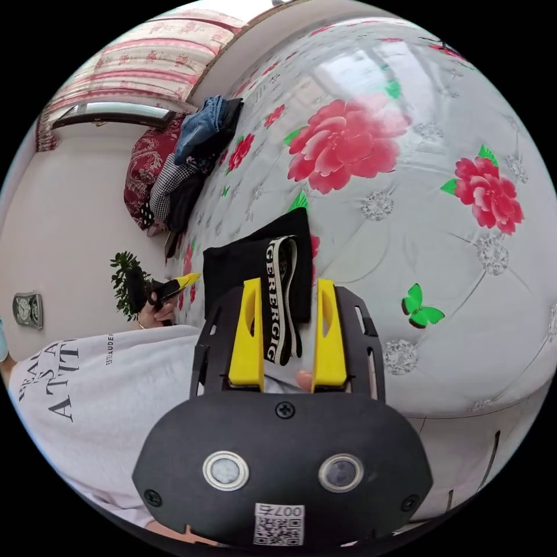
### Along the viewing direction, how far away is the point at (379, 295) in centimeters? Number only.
19.8

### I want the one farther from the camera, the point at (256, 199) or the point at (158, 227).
point at (158, 227)

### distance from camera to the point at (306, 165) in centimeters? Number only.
30.6

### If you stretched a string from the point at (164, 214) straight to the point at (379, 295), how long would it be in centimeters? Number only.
147.9

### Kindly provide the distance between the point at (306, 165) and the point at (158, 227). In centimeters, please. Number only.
211.9

